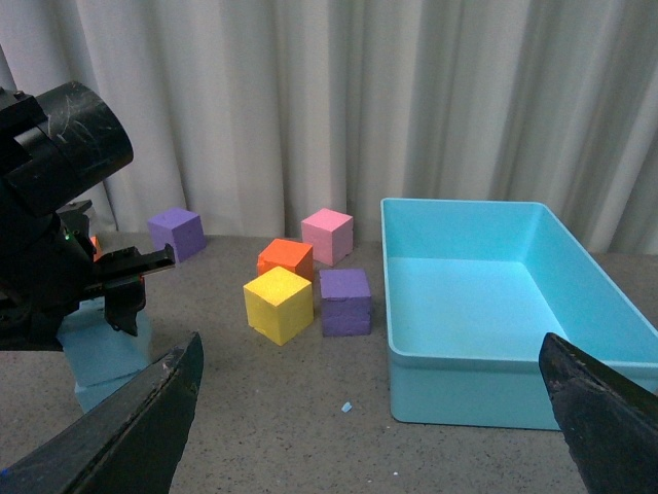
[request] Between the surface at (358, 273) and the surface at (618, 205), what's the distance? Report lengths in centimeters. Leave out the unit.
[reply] 47.1
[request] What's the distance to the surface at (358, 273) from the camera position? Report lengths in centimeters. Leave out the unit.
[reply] 51.1
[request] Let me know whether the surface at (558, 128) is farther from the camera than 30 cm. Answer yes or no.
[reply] yes
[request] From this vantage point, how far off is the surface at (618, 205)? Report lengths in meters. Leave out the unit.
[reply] 0.661
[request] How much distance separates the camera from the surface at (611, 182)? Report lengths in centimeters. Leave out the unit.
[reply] 65.5
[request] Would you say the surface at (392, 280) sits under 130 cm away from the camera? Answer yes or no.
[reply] yes
